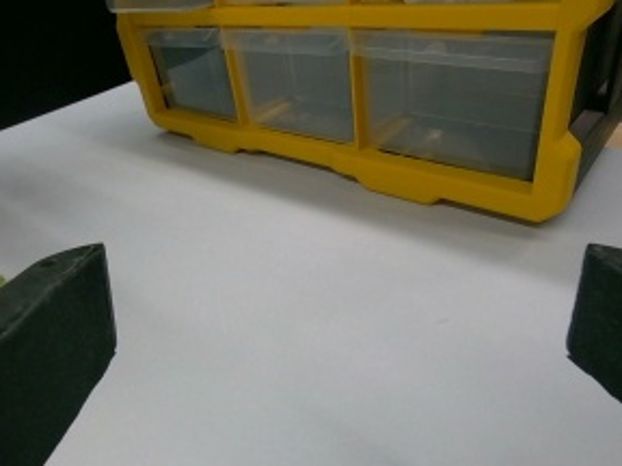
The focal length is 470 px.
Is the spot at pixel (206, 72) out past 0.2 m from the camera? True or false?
True.
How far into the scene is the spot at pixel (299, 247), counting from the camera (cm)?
28.7 cm.
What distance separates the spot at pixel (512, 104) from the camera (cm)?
25.5 cm.
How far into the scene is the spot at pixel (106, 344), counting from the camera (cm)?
8.9 cm.
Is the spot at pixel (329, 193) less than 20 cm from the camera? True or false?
False.
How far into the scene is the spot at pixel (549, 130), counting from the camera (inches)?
9.3 in.
